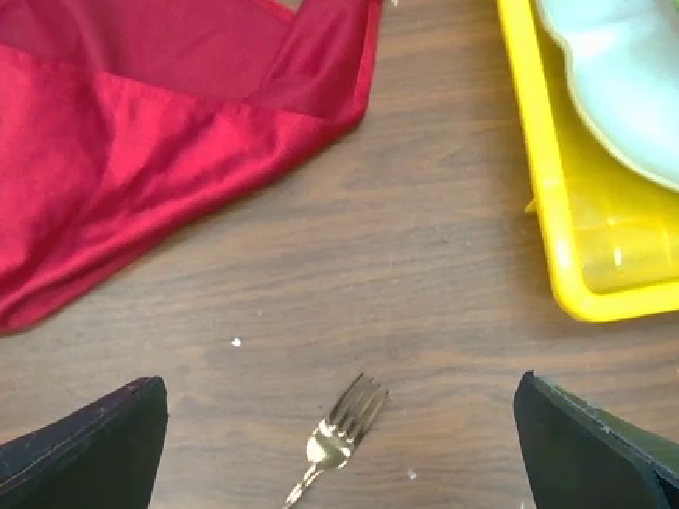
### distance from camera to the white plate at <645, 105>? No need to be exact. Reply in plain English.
The depth is 28 cm.

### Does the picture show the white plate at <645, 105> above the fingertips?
Yes.

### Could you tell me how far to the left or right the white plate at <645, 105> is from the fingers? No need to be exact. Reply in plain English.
Close to 14 cm to the right.

